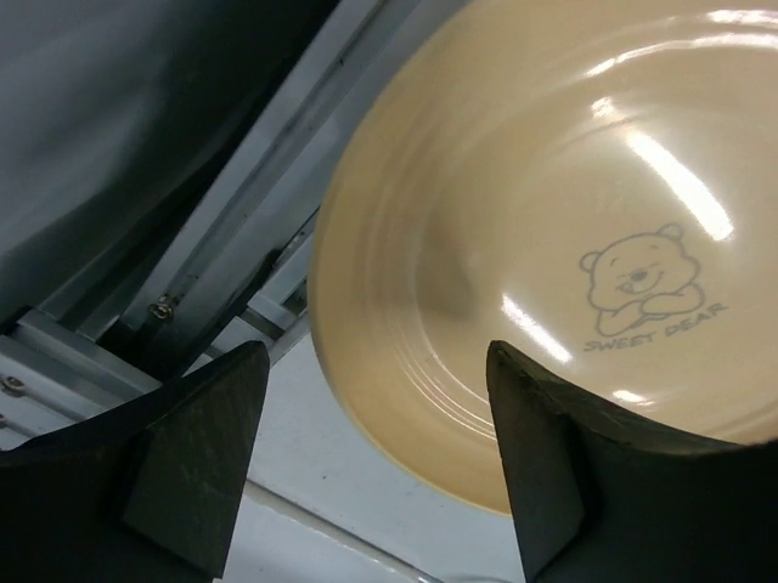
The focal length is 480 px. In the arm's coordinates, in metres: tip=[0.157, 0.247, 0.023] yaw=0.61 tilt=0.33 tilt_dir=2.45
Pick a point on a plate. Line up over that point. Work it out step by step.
Plate: pixel (554, 188)
Spot straight below the gripper: (374, 344)
Gap right in the image ≈ 0.050 m
Gap up in the image ≈ 0.048 m
Image right, in the arm's axes = (cos(yaw), sin(yaw)) = (cos(0.61), sin(0.61)) = (0.820, 0.573)
Image up, in the arm's axes = (-sin(yaw), cos(yaw)) = (-0.573, 0.820)
Move = gap right × image right + gap up × image up = 0.050 × (0.820, 0.573) + 0.048 × (-0.573, 0.820) = (0.013, 0.068) m
Goal = tip + move = (0.157, 0.247) + (0.013, 0.068) = (0.170, 0.315) m
Length of the move = √(0.013² + 0.068²) = 0.069 m
Lined up before the move (within 0.02 m)? 0.069 ≥ 0.02, so no
